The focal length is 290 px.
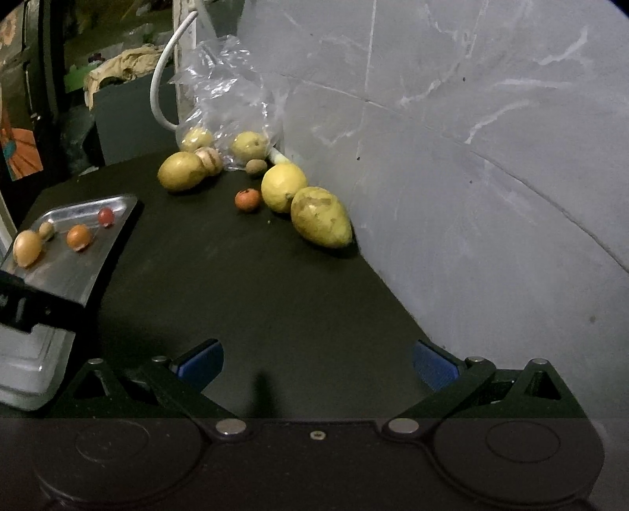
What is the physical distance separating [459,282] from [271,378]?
14.5 centimetres

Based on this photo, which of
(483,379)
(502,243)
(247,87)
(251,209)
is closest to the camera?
(483,379)

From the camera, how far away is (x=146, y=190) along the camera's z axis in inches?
14.47

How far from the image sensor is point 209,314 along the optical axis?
226mm

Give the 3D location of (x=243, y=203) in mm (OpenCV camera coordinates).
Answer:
(-87, -77, 321)

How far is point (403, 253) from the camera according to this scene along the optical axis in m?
0.238

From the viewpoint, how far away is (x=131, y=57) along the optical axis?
0.894 m

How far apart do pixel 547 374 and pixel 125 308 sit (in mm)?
289

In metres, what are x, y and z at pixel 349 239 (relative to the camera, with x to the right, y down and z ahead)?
(0.027, -0.029, 0.270)

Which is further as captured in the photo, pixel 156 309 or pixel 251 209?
pixel 251 209

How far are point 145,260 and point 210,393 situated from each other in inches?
6.48

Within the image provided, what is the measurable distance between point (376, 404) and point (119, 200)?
1.283 feet

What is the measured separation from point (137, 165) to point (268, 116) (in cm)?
26.0

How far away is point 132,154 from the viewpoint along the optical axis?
37.54 inches

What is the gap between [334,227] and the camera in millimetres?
266

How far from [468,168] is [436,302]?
0.344 feet

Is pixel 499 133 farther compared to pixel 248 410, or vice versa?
pixel 248 410

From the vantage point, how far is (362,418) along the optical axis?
175mm

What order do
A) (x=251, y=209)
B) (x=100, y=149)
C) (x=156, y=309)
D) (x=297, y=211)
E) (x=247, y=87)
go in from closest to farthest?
(x=156, y=309)
(x=297, y=211)
(x=251, y=209)
(x=247, y=87)
(x=100, y=149)

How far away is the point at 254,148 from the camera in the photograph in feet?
1.292

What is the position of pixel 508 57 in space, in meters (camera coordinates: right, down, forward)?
(0.098, -0.112, 0.098)

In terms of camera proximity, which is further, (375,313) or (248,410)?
(375,313)

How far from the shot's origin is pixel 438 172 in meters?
0.178
